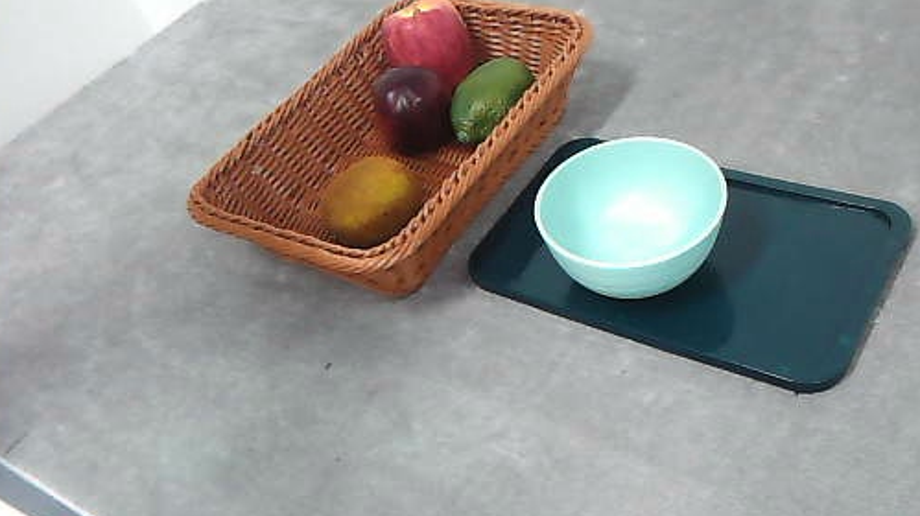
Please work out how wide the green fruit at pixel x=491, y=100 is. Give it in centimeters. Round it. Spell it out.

four centimetres

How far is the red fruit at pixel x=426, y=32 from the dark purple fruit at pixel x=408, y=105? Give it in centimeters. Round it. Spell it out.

seven centimetres

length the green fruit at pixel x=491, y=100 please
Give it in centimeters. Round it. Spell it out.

eight centimetres

